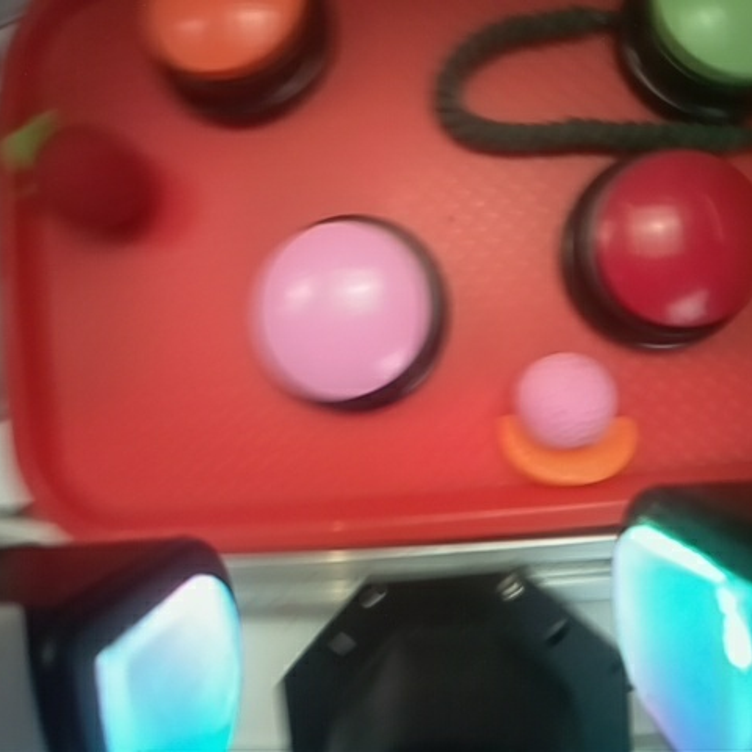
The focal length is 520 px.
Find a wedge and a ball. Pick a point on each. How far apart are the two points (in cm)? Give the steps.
Wedge: pixel (567, 458), depth ≈ 21.9 cm
Ball: pixel (567, 401), depth ≈ 20.0 cm
Gap across the image ≈ 2.5 cm
Depth gap = 21.9 − 20.0 = 1.9 cm
Straight-line distance = √(gap across the image² + depth gap²) = √(2.5² + 1.9²) = 3.1 cm
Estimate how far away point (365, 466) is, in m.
0.237
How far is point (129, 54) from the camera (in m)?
0.239
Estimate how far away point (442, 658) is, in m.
0.197
